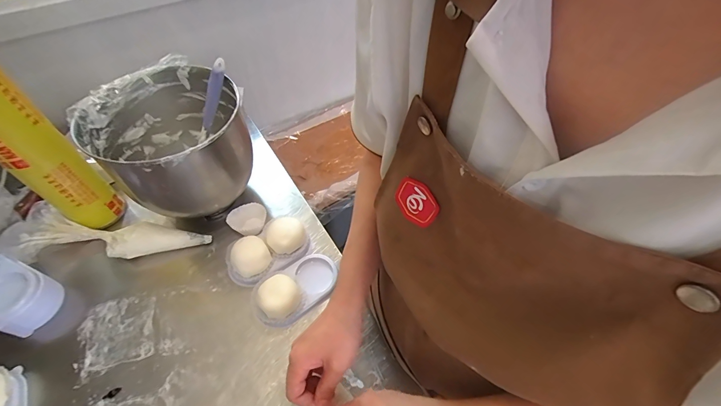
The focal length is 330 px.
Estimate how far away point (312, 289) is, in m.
0.499
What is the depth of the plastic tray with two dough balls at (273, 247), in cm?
56.2
